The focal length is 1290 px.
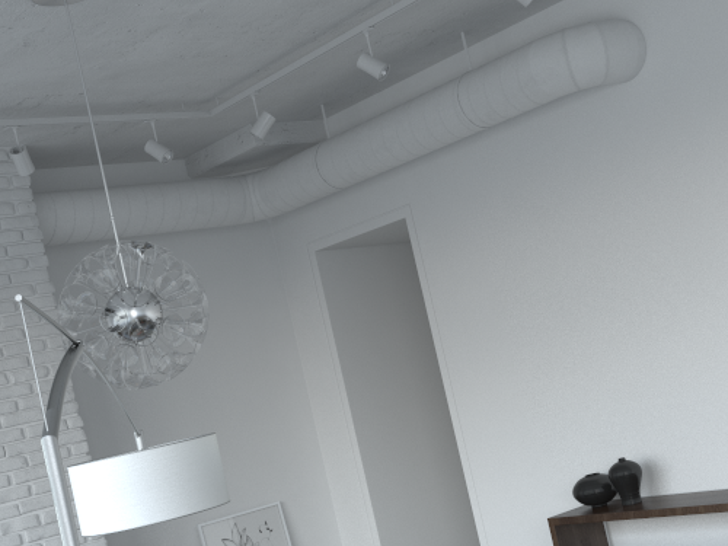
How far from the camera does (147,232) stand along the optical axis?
7.86 m

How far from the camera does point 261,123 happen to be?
6.86 meters

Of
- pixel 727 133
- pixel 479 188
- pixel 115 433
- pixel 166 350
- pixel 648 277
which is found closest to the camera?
pixel 166 350

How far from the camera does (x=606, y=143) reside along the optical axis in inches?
261

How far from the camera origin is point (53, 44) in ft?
18.3

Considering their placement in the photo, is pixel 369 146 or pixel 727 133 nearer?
pixel 727 133

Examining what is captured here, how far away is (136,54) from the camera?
601 cm

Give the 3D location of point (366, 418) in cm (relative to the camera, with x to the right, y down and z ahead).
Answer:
(1, 97, 857)

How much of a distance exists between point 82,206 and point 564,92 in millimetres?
2882

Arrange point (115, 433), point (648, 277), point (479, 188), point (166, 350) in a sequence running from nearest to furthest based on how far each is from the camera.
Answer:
1. point (166, 350)
2. point (648, 277)
3. point (479, 188)
4. point (115, 433)

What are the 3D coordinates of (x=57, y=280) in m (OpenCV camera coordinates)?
(-1.85, 0.05, 7.84)

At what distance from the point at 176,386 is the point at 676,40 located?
3798mm

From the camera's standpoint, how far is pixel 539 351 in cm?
715

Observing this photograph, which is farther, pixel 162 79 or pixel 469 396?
pixel 469 396

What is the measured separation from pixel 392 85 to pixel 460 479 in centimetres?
287

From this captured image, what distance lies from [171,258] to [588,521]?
2.74 m

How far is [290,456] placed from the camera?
8.62 m

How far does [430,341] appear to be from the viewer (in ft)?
29.8

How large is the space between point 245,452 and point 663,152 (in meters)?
3.51

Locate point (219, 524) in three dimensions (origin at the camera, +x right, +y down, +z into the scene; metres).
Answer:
(-0.92, 1.60, 8.14)

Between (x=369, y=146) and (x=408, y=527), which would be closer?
(x=369, y=146)

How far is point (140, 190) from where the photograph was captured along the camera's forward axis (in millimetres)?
7803

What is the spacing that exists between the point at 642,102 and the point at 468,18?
1.00 meters
